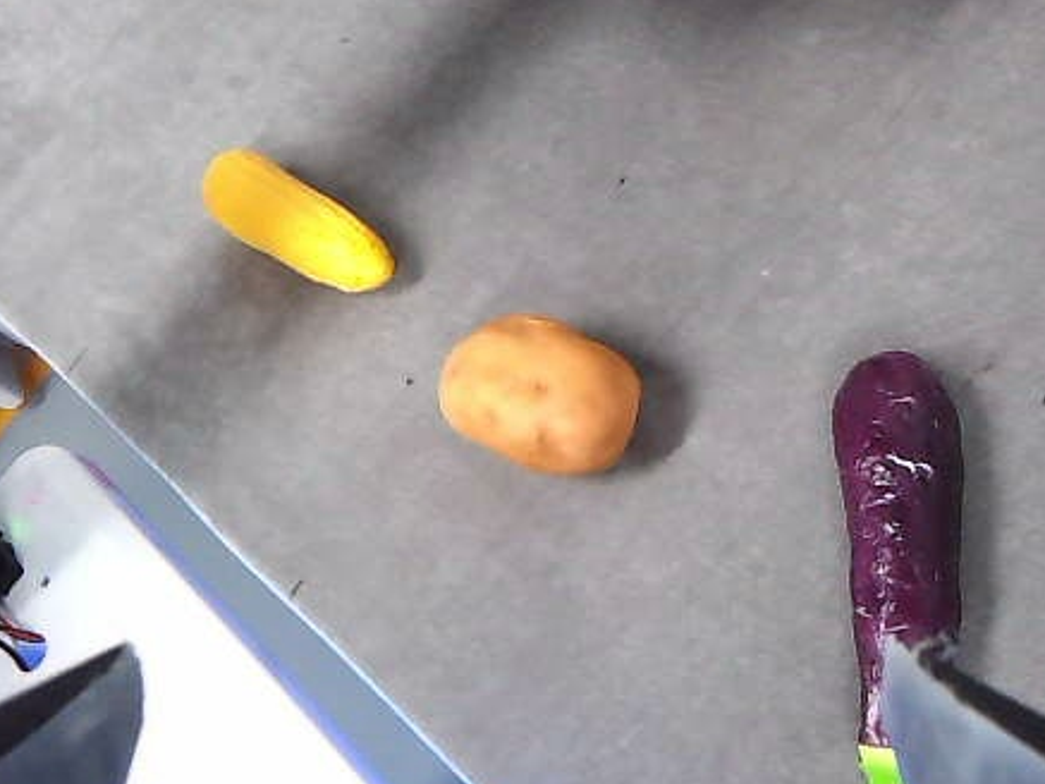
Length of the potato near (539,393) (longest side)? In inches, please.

Approximately 3.3 in

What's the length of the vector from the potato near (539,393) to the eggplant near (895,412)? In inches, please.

Approximately 5.3 in

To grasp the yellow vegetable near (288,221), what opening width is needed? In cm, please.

Approximately 3.9 cm

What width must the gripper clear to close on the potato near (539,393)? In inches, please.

Approximately 2.3 in

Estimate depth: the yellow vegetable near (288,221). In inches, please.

Approximately 21.3 in

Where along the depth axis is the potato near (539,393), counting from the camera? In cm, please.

Approximately 43.0 cm

